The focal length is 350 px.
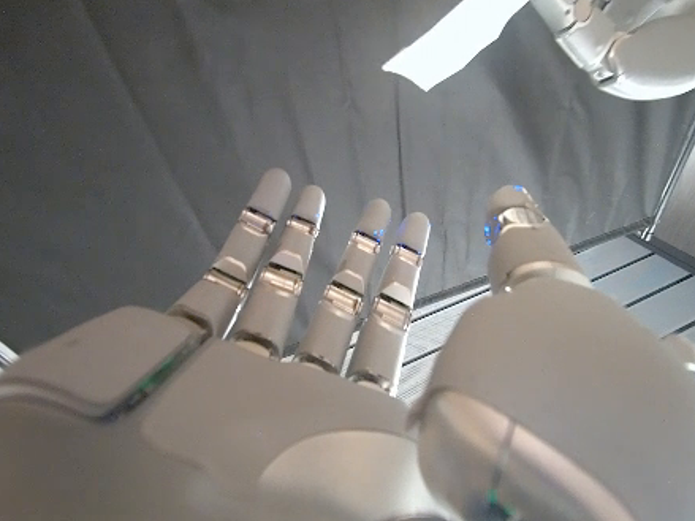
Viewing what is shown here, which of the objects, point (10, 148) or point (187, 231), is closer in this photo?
point (10, 148)

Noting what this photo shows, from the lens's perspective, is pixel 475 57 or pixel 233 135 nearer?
pixel 233 135

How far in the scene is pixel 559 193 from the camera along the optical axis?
0.84 meters

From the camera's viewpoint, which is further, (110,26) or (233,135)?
(233,135)

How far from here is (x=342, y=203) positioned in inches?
25.32

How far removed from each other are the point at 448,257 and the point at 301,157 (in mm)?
421

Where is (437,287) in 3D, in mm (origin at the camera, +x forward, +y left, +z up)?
(859, -220, -63)

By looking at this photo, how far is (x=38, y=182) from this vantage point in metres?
0.47

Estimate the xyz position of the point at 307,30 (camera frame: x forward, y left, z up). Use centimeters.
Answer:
(48.7, 5.3, 28.3)

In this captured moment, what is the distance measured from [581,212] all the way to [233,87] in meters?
0.87

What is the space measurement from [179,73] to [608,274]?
2.12 meters

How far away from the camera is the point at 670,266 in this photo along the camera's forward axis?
1824 millimetres

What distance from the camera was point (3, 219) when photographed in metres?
0.49

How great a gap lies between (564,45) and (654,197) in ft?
3.48

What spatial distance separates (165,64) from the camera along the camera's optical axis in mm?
448

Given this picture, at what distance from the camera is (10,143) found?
1.444 feet

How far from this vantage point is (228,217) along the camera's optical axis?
1.912 feet
